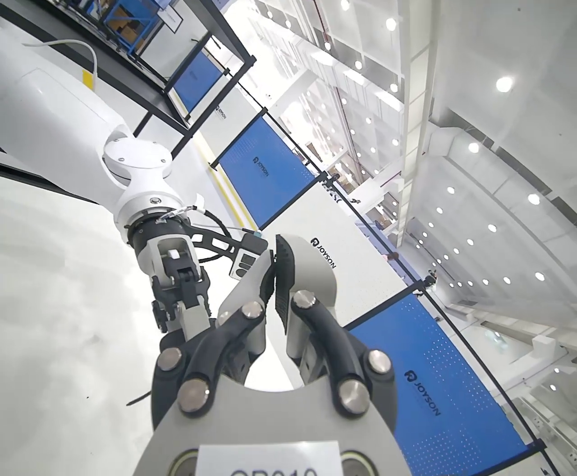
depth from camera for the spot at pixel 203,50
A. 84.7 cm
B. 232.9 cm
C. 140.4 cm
B

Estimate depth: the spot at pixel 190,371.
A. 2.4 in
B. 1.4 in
A

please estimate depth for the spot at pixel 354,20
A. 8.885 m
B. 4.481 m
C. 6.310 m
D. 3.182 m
D

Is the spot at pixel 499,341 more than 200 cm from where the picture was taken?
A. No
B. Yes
B

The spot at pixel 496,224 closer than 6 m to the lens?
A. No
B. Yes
B

